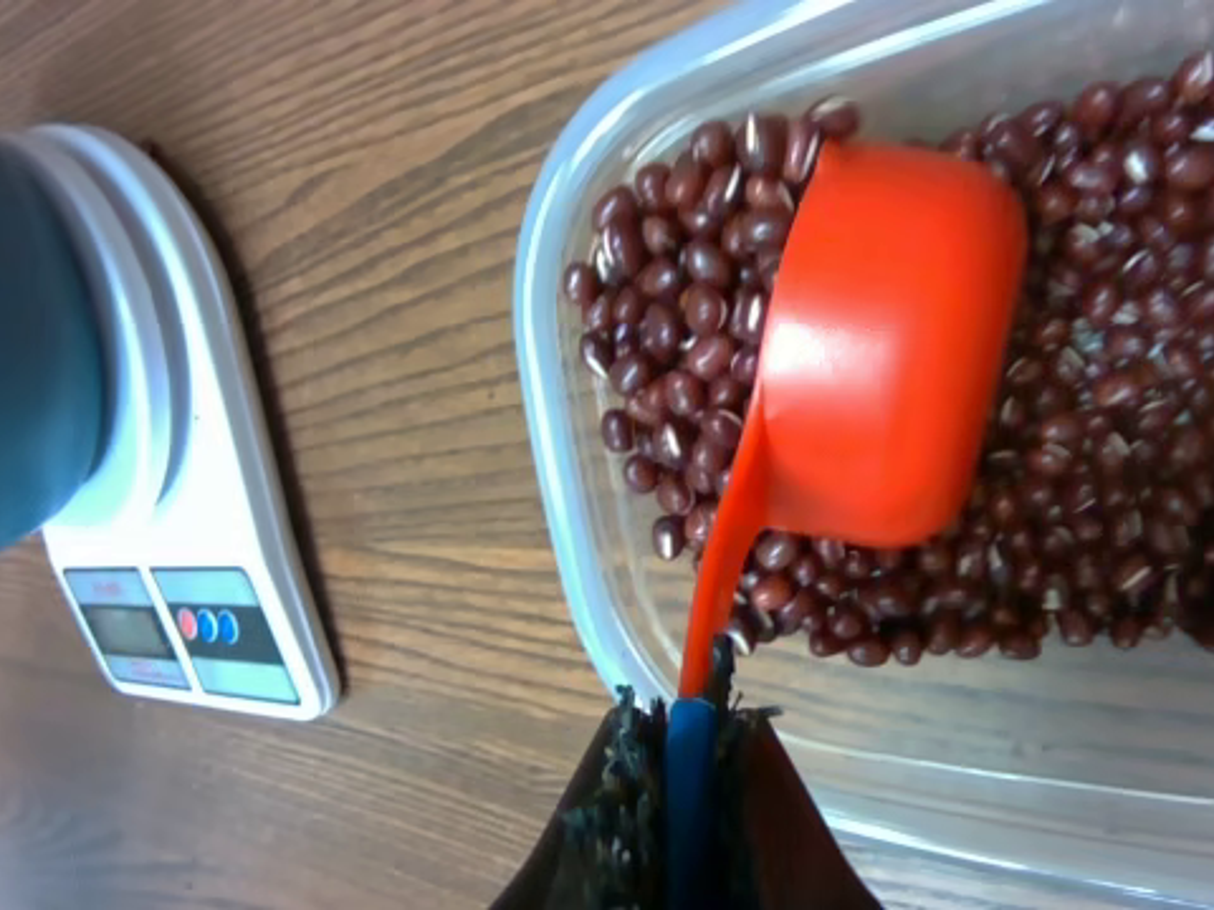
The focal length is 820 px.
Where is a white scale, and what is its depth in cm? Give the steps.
Location: (170, 542)
Opposite edges: (57, 125), (218, 707)
Size in the image = sqrt((218 - 57)^2 + (707 - 125)^2) = 604 px
Real size ≈ 21.6 cm
Distance from the camera = focal length * real size / size in the image = 820 * 21.6 / 604 = 29.3 cm
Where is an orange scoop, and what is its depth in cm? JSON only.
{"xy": [906, 243], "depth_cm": 11.2}
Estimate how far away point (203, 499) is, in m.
0.278
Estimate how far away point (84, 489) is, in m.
0.282
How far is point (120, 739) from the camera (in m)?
0.405
